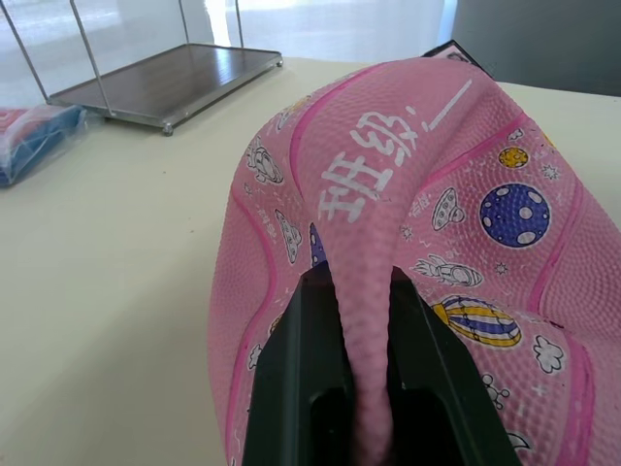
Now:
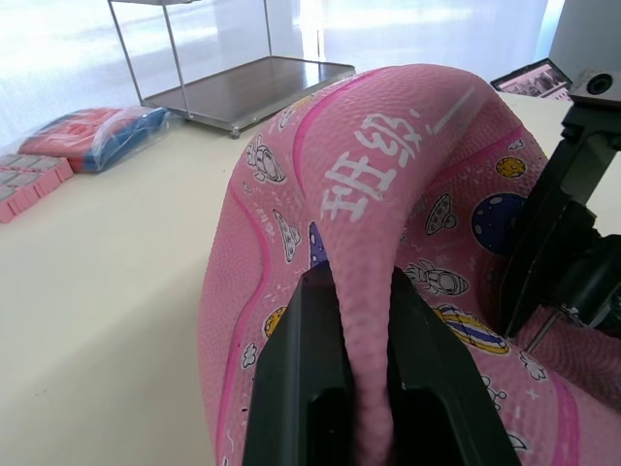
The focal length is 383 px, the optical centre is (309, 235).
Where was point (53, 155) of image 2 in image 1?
out of view
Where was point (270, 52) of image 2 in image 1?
[187, 39]
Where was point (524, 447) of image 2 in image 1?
on the gripper
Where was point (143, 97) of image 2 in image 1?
[48, 94]
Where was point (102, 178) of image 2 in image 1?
[17, 190]
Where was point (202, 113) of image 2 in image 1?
[125, 109]
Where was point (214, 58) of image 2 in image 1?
[125, 47]
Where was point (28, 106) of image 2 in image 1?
out of view
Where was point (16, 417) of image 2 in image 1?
out of view
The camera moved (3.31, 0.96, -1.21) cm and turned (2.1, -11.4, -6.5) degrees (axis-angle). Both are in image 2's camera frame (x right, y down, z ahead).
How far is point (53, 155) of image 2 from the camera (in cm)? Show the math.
In image 1: out of view, so can't triangulate
Depth by eye ~ 43.4 cm
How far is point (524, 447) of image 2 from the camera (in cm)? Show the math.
In image 1: it moves with the camera, so can't triangulate
Depth by eye ~ 7.6 cm
